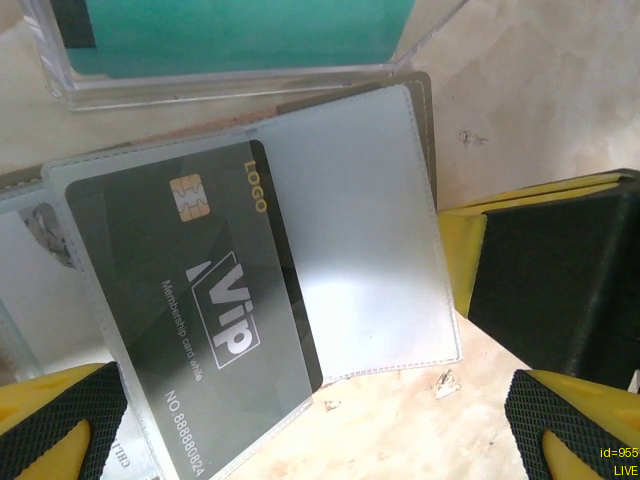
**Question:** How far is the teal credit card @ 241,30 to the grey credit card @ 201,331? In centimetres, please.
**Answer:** 8.0 centimeters

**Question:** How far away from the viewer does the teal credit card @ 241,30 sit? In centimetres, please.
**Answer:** 9.9 centimeters

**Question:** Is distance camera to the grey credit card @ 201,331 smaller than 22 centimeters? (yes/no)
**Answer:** yes

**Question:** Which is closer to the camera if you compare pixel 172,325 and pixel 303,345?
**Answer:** pixel 172,325

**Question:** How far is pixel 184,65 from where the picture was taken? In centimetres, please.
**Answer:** 10.6 centimeters

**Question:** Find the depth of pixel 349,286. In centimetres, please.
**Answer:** 13.5 centimeters

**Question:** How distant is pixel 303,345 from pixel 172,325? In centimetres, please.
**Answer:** 4.8 centimeters

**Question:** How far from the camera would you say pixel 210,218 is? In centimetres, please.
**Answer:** 10.9 centimeters

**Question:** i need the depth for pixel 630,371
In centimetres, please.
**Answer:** 10.4 centimeters

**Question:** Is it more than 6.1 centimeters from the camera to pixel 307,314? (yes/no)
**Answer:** yes

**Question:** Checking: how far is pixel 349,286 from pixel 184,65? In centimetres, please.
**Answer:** 8.4 centimeters

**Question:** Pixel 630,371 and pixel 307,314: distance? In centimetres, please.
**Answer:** 9.2 centimeters

